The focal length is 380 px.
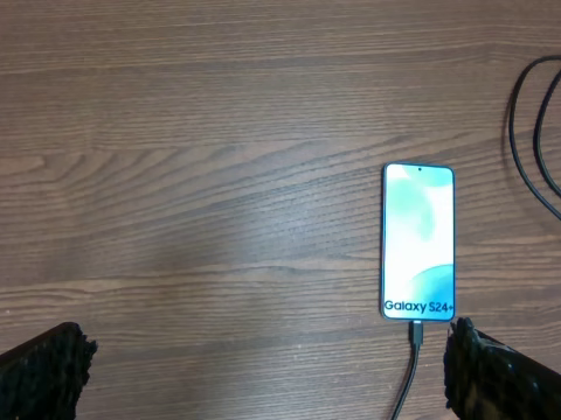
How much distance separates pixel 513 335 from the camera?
39.3cm

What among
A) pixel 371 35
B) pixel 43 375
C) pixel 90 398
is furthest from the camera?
pixel 371 35

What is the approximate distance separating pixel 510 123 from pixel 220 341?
383mm

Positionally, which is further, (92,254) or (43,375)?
(92,254)

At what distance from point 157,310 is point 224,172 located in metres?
0.150

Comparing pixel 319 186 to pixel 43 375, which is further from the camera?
pixel 319 186

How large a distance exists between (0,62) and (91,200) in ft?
0.558

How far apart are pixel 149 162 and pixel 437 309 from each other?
322 millimetres

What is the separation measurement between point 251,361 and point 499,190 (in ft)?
1.033

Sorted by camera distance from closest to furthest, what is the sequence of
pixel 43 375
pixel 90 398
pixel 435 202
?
pixel 43 375 < pixel 90 398 < pixel 435 202

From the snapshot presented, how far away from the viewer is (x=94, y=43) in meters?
0.385

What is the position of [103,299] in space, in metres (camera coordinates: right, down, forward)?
(-0.168, 0.084, 0.354)

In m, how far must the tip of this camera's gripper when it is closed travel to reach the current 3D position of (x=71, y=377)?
0.047

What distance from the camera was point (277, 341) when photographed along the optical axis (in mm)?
367

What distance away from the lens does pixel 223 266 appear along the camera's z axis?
0.370 m

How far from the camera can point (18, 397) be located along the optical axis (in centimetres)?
7.1

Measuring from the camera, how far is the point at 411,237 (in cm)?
38.6

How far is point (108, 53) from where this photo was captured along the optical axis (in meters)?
0.385

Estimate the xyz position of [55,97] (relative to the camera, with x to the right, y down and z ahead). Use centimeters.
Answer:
(-22.6, -11.3, 37.3)

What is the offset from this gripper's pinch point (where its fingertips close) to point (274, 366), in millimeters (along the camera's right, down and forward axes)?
(-3, 117, 268)

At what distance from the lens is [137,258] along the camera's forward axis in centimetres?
36.2

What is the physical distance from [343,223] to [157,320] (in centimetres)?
20.4

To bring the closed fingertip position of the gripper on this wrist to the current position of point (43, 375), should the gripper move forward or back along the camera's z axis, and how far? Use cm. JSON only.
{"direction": "back", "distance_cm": 1.8}

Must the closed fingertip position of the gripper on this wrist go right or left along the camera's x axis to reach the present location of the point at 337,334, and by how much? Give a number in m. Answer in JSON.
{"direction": "right", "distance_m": 0.058}

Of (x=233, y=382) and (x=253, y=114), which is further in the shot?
(x=253, y=114)

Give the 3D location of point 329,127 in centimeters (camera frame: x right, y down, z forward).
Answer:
(5.0, -8.6, 40.0)

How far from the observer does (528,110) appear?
42.8cm
